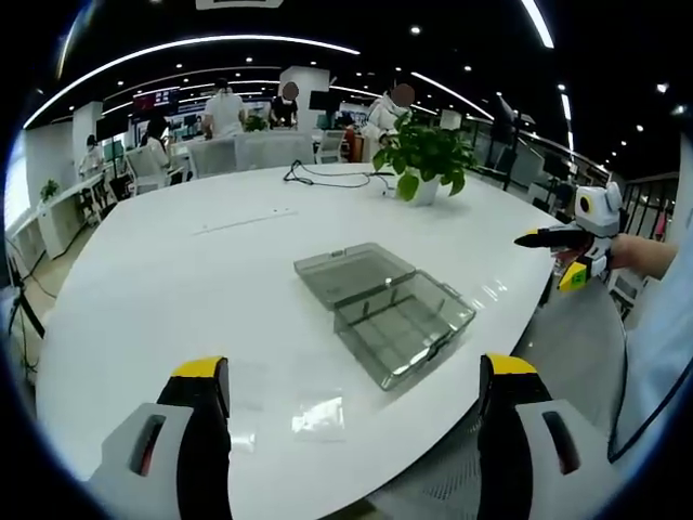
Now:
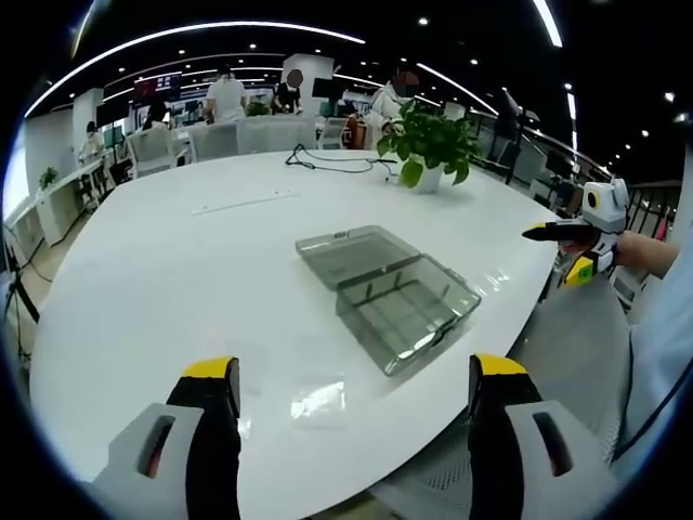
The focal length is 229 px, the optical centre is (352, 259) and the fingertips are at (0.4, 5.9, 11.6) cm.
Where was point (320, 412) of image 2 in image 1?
[320, 425]
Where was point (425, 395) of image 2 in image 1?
[420, 408]
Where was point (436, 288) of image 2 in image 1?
[432, 303]
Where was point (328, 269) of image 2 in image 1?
[326, 288]
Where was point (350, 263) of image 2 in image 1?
[347, 282]
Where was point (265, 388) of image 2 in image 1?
[267, 403]
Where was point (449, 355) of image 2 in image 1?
[444, 369]
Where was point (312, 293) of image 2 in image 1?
[310, 312]
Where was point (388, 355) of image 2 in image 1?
[383, 372]
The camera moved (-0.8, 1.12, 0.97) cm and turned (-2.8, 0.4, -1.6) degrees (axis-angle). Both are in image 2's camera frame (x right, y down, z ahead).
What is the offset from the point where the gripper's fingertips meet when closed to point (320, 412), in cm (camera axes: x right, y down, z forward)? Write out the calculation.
Same point in image 1: (320, 425)
Lens distortion: too large to triangulate
Estimated depth ≈ 17.8 cm
Right of the camera ≈ -2.9 cm
Down from the camera ≈ 14.3 cm
From the fingertips = (right, down, depth) - fingertips = (-2.9, 14.3, 17.8) - (0.4, 5.9, 11.6) = (-3.3, 8.4, 6.2) cm
Between the fingers? no
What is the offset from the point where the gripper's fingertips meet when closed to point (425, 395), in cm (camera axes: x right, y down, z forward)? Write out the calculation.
Same point in image 1: (420, 408)
Lens distortion: too large to triangulate
Estimated depth ≈ 20.1 cm
Right of the camera ≈ 7.6 cm
Down from the camera ≈ 14.4 cm
From the fingertips = (right, down, depth) - fingertips = (7.6, 14.4, 20.1) - (0.4, 5.9, 11.6) = (7.2, 8.5, 8.5) cm
Between the fingers? no
